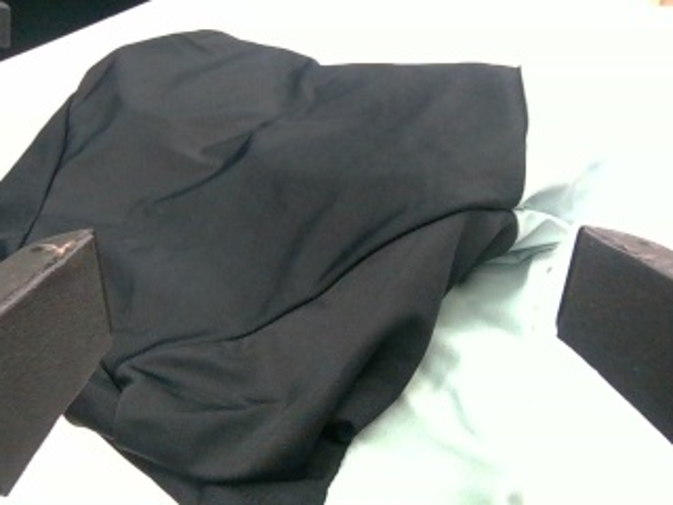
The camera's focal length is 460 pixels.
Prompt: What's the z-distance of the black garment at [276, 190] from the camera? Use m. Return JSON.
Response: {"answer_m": 0.206}

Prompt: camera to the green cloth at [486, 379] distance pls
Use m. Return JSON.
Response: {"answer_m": 0.159}

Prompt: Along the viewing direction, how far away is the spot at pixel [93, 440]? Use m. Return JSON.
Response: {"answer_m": 0.154}

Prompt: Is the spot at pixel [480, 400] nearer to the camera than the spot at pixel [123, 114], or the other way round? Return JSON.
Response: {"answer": "spot at pixel [480, 400]"}

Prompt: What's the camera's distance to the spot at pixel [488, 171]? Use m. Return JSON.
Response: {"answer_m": 0.191}

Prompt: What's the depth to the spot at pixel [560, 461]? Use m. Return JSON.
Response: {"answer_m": 0.138}

